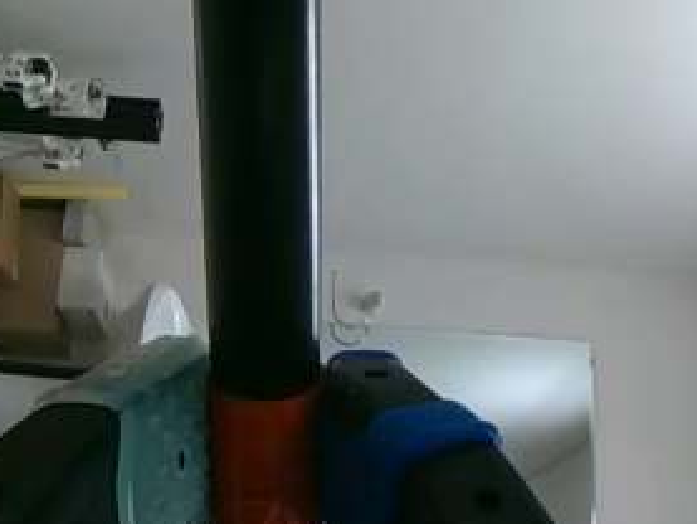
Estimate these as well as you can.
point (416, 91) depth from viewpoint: 199.7 cm
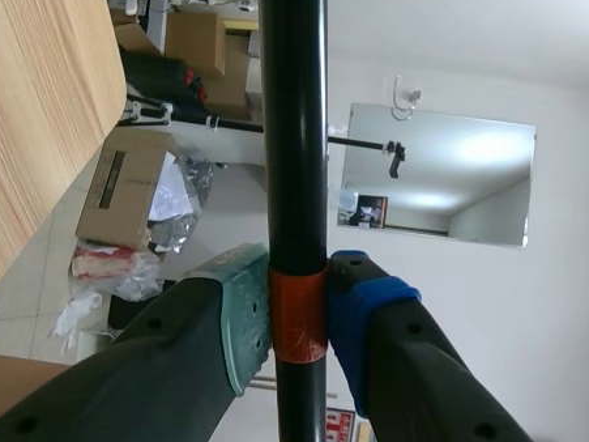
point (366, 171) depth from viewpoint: 253.8 cm
